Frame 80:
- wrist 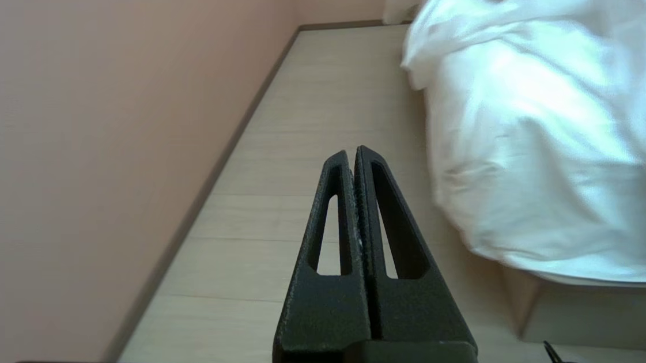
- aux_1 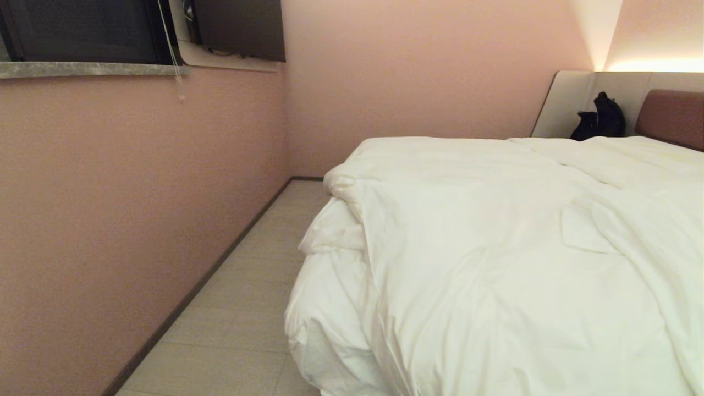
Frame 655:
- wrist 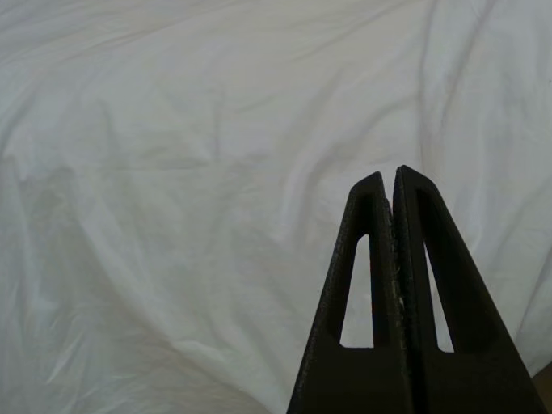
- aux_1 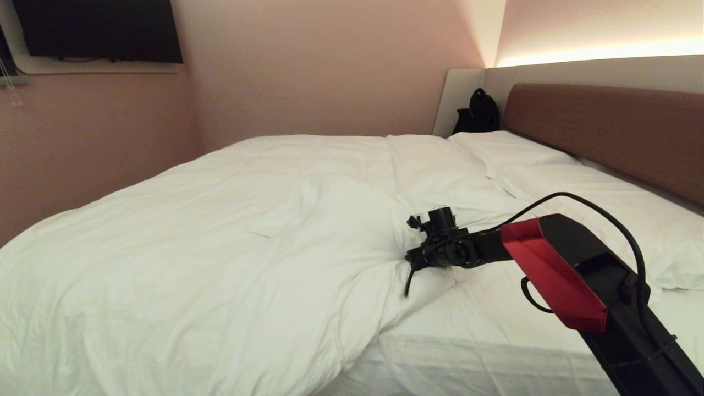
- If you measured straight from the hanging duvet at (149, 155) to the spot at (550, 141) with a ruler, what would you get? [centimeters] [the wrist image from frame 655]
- 34.1 cm
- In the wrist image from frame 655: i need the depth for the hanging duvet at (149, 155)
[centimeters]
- 49.5 cm
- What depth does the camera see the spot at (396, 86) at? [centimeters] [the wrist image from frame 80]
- 178.5 cm
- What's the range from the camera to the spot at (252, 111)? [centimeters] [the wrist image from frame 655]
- 47.9 cm
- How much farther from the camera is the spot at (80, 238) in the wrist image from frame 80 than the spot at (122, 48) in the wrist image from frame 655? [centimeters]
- 18.4 cm
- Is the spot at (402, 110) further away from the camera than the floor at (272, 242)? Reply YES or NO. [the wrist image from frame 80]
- YES
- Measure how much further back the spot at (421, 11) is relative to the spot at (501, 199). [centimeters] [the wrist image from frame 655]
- 12.8 cm
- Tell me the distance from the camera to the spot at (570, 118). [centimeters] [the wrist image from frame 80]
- 44.9 cm
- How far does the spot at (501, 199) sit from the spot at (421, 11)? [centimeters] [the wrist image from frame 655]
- 22.8 cm
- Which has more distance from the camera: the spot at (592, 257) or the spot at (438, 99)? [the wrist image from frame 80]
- the spot at (438, 99)
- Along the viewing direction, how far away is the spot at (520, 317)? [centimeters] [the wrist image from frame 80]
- 76.0 cm
